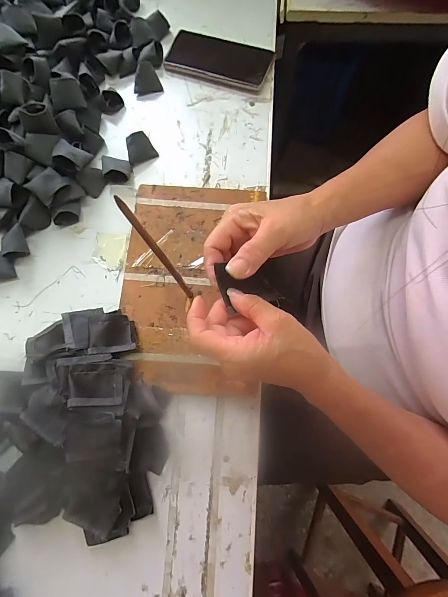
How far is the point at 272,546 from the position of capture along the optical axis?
1023 millimetres

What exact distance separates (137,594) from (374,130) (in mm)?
1228

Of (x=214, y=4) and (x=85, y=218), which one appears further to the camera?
(x=214, y=4)

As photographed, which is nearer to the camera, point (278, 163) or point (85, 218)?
point (85, 218)

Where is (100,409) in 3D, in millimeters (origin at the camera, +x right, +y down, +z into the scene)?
(-130, 117, 333)

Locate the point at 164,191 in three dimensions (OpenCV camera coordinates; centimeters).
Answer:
(-8.3, -14.8, 43.8)

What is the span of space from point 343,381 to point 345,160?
3.350 feet

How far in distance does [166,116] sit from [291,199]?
0.320 metres

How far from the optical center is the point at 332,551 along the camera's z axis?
1.013 meters

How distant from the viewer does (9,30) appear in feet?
1.425

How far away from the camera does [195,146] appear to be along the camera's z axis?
46.9 centimetres

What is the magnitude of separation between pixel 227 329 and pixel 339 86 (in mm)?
943

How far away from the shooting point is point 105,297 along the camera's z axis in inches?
16.50

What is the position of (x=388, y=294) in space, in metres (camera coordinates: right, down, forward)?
(0.167, -0.004, 0.320)

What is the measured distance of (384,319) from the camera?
322mm

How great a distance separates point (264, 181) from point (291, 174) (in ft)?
2.317

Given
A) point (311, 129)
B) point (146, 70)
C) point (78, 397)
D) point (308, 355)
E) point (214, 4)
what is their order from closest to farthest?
point (308, 355), point (78, 397), point (146, 70), point (214, 4), point (311, 129)

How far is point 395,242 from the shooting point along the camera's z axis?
0.337m

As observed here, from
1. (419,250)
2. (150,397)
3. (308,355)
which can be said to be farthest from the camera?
(150,397)

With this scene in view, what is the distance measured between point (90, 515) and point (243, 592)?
0.597ft

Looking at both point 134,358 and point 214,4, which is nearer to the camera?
point 134,358

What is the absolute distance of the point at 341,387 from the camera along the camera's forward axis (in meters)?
0.252

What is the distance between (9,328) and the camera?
41.4cm
